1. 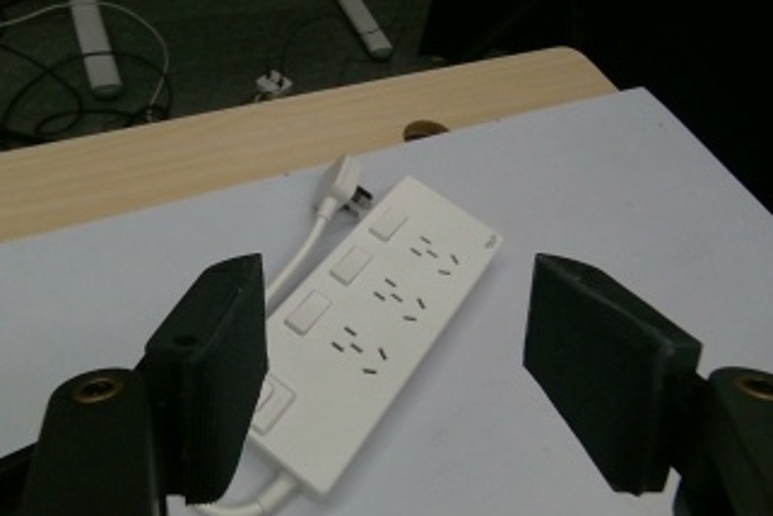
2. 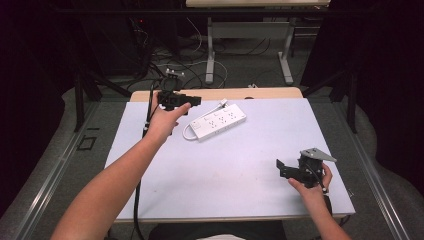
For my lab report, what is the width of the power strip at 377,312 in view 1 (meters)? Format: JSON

{"answer_m": 0.085}

